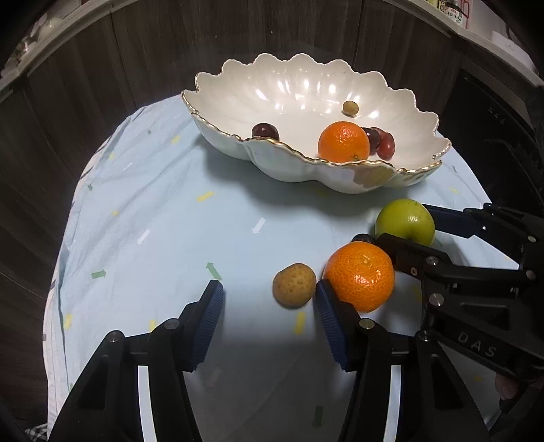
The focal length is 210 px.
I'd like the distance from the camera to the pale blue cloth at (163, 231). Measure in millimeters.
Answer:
Maybe 152 millimeters.
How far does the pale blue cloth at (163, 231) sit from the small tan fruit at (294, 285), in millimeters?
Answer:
Estimated: 110 millimeters.
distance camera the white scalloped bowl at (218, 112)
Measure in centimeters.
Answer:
It's about 19.7 centimeters away.
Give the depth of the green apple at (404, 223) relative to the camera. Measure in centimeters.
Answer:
I'd say 11.7 centimeters.
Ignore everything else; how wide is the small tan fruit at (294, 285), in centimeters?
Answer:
Just about 2.8 centimeters.
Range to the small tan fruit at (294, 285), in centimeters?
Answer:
That's 11.4 centimeters.
